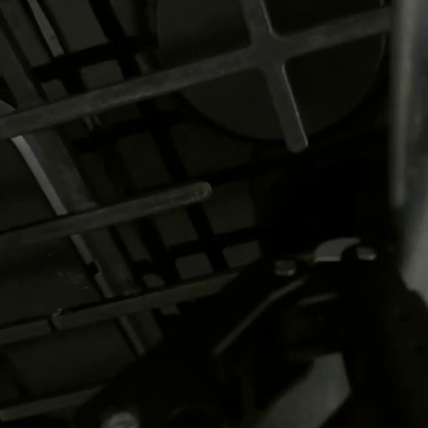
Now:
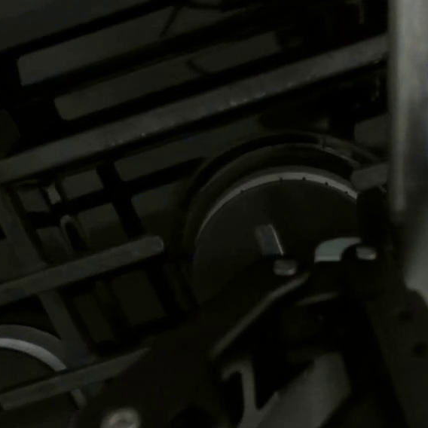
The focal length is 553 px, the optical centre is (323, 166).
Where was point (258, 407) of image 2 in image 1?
on the gripper
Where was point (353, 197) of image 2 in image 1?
out of view
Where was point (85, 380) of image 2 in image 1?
[31, 123]
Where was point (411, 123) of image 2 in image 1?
moved
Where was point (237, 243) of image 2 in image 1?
out of view
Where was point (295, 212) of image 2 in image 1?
out of view
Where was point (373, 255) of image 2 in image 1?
on the gripper
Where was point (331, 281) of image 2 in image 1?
on the gripper
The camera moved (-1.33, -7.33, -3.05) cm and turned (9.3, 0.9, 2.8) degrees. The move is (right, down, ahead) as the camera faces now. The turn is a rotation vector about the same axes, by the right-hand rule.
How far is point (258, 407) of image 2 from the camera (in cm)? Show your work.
In image 1: it moves with the camera, so can't triangulate
Estimated depth ~ 10.9 cm
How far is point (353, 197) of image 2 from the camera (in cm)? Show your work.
In image 1: out of view, so can't triangulate
Estimated depth ~ 28.0 cm
